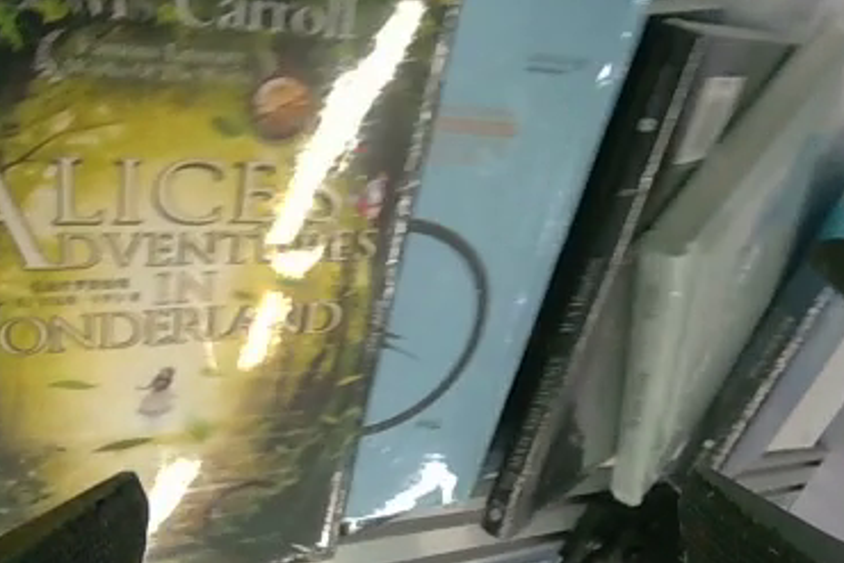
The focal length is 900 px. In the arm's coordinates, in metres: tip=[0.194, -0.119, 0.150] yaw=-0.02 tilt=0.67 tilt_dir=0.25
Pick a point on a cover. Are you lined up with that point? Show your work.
Cover: pixel (108, 142)
Going straight down, the gripper lands at: (122, 205)
Error right in the image ≈ 0.000 m
Error up in the image ≈ 0.016 m
Image right, in the arm's axes = (cos(yaw), sin(yaw)) = (cos(-0.02), sin(-0.02)) = (1.000, -0.020)
Image up, in the arm's axes = (-sin(yaw), cos(yaw)) = (0.020, 1.000)
Move = error right × image right + error up × image up = 0.000 × (1.000, -0.020) + 0.016 × (0.020, 1.000) = (0.000, 0.016) m
New position = tip + move = (0.194, -0.119) + (0.000, 0.016) = (0.194, -0.103) m
Length of the move = √(0.000² + 0.016²) = 0.016 m
Lined up (within 0.02 m)? 0.016 < 0.02, so yes
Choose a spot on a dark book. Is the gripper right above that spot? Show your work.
Dark book: pixel (701, 69)
Going straight down, the gripper lands at: (122, 205)
Error right in the image ≈ 0.192 m
Error up in the image ≈ -0.005 m (as if seen from straight overhead; perspective puts the point's pixel above the landing spot)
Image right, in the arm's axes = (cos(yaw), sin(yaw)) = (cos(-0.02), sin(-0.02)) = (1.000, -0.020)
Image up, in the arm's axes = (-sin(yaw), cos(yaw)) = (0.020, 1.000)
Move = error right × image right + error up × image up = 0.192 × (1.000, -0.020) + (-0.005) × (0.020, 1.000) = (0.192, -0.009) m
New position = tip + move = (0.194, -0.119) + (0.192, -0.009) = (0.386, -0.128) m
Length of the move = √(0.192² + (-0.009)²) = 0.192 m
Lined up (within 0.02 m)? 0.192 ≥ 0.02, so no
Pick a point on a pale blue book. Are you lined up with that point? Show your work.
Pale blue book: pixel (548, 35)
Going straight down, the gripper lands at: (122, 205)
Error right in the image ≈ 0.130 m
Error up in the image ≈ 0.017 m
Image right, in the arm's axes = (cos(yaw), sin(yaw)) = (cos(-0.02), sin(-0.02)) = (1.000, -0.020)
Image up, in the arm's axes = (-sin(yaw), cos(yaw)) = (0.020, 1.000)
Move = error right × image right + error up × image up = 0.130 × (1.000, -0.020) + 0.017 × (0.020, 1.000) = (0.130, 0.014) m
New position = tip + move = (0.194, -0.119) + (0.130, 0.014) = (0.324, -0.105) m
Length of the move = √(0.130² + 0.014²) = 0.131 m
Lined up (within 0.02 m)? 0.131 ≥ 0.02, so no
